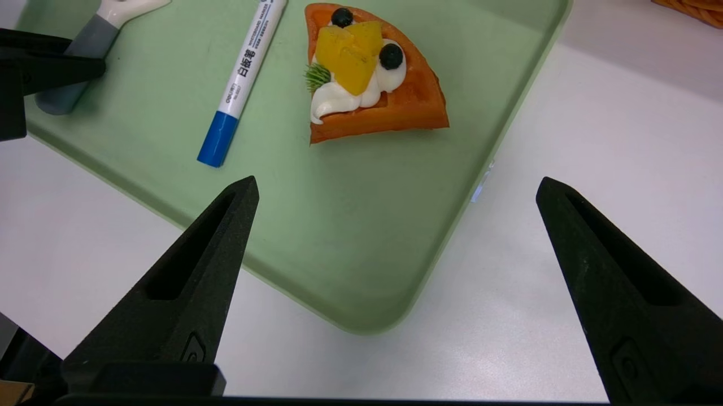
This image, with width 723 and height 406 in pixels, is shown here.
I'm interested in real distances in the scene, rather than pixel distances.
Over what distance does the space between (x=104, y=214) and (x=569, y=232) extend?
31.7 cm

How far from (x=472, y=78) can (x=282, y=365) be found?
23.0cm

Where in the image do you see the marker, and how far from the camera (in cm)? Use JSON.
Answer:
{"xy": [248, 62], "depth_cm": 25.2}

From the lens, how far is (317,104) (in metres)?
0.21

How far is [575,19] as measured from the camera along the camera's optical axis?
9.08 inches

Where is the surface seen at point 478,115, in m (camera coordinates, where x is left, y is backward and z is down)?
(-0.073, -0.236, -0.058)

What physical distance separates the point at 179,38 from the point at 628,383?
1.079 feet

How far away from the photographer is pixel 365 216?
245 millimetres

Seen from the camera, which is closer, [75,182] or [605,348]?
[605,348]

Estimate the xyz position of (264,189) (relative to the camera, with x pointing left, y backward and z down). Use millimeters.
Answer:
(70, -259, -12)

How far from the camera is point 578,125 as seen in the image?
0.741ft

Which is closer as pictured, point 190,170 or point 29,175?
point 190,170

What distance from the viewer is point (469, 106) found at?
9.35 inches

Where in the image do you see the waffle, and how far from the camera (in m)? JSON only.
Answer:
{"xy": [378, 85], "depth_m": 0.206}

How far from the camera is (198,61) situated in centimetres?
27.6

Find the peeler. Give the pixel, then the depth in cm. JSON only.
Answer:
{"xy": [90, 34], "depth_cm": 27.8}

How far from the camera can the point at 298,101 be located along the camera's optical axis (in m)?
0.26

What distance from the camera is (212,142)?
0.832 feet

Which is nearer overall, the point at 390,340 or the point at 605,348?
the point at 605,348

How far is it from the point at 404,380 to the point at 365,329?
41mm
